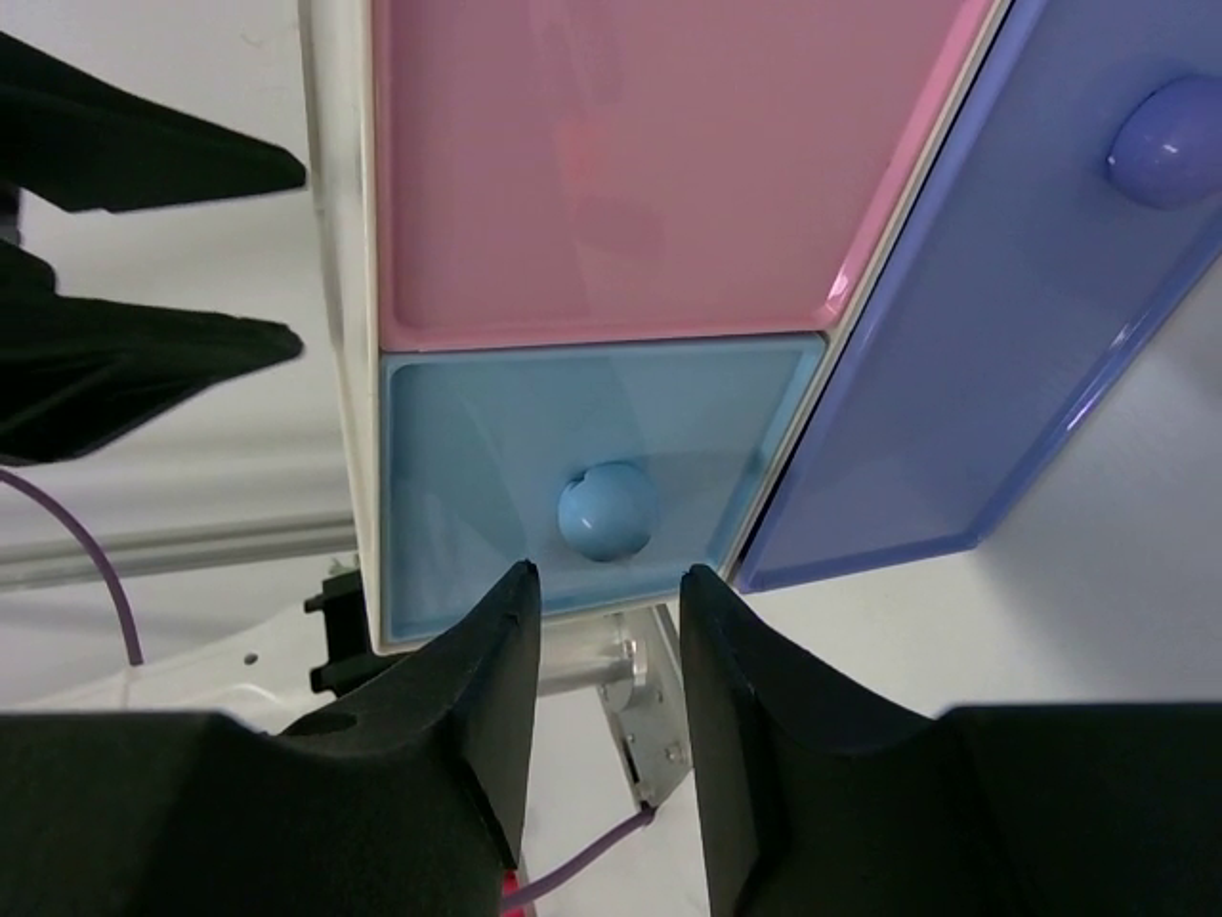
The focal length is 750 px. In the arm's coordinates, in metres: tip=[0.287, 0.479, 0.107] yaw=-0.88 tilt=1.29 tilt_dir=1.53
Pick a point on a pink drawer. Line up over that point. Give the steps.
Pink drawer: pixel (631, 172)
Going straight down, the gripper lands at: (660, 570)
Offset right in the image: about 0.042 m (measured parallel to the ground, though from here the point appears left of the landing spot)
Offset up in the image: about 0.066 m
Image right, in the arm's axes = (cos(yaw), sin(yaw)) = (cos(-0.88), sin(-0.88)) = (0.637, -0.771)
Image up, in the arm's axes = (-sin(yaw), cos(yaw)) = (0.771, 0.637)
Move = offset right * image right + offset up * image up = 0.042 * (0.637, -0.771) + 0.066 * (0.771, 0.637) = (0.078, 0.010) m
New position = tip + move = (0.287, 0.479) + (0.078, 0.010) = (0.365, 0.489) m
Distance to move = sqrt(0.078^2 + 0.010^2) = 0.079 m
Lined up before the move (within 0.02 m)? 0.079 >= 0.02, so no
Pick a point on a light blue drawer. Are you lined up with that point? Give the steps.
Light blue drawer: pixel (478, 478)
Going straight down, the gripper lands at: (660, 570)
Offset right in the image: about 0.010 m (measured parallel to the ground, though from here the point appears left of the landing spot)
Offset up in the image: about 0.023 m
Image right, in the arm's axes = (cos(yaw), sin(yaw)) = (cos(-0.88), sin(-0.88)) = (0.637, -0.771)
Image up, in the arm's axes = (-sin(yaw), cos(yaw)) = (0.771, 0.637)
Move = offset right * image right + offset up * image up = 0.010 * (0.637, -0.771) + 0.023 * (0.771, 0.637) = (0.024, 0.007) m
New position = tip + move = (0.287, 0.479) + (0.024, 0.007) = (0.311, 0.486) m
Distance to move = sqrt(0.024^2 + 0.007^2) = 0.025 m
Lined up (within 0.02 m)? 0.025 >= 0.02, so no
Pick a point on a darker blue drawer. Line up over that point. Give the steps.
Darker blue drawer: pixel (993, 363)
Going straight down, the gripper lands at: (660, 570)
Offset right in the image: about 0.027 m
Offset up in the image: about 0.042 m
Image right, in the arm's axes = (cos(yaw), sin(yaw)) = (cos(-0.88), sin(-0.88)) = (0.637, -0.771)
Image up, in the arm's axes = (-sin(yaw), cos(yaw)) = (0.771, 0.637)
Move = offset right * image right + offset up * image up = 0.027 * (0.637, -0.771) + 0.042 * (0.771, 0.637) = (0.050, 0.006) m
New position = tip + move = (0.287, 0.479) + (0.050, 0.006) = (0.337, 0.485) m
Distance to move = sqrt(0.050^2 + 0.006^2) = 0.050 m
Lined up before the move (within 0.02 m)? 0.050 >= 0.02, so no
